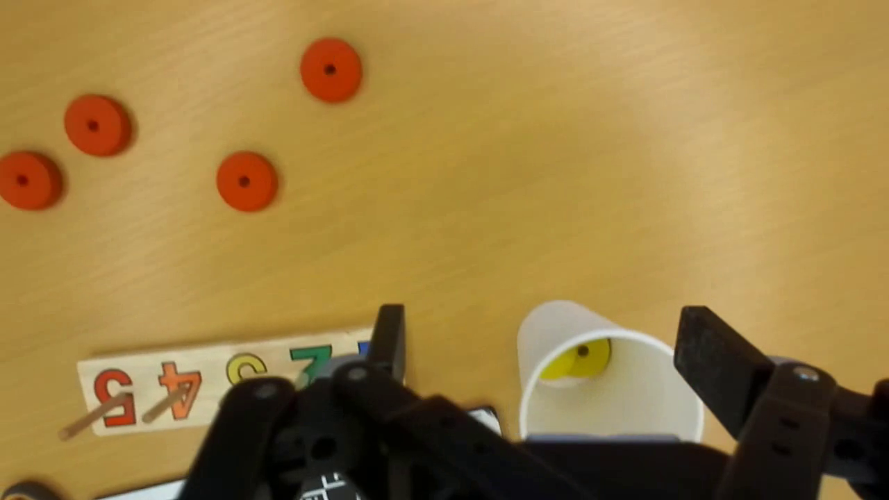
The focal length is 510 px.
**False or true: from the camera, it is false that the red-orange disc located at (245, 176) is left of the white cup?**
false

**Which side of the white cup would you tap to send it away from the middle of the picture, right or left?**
left

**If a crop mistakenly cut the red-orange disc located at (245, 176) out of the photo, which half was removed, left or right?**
left

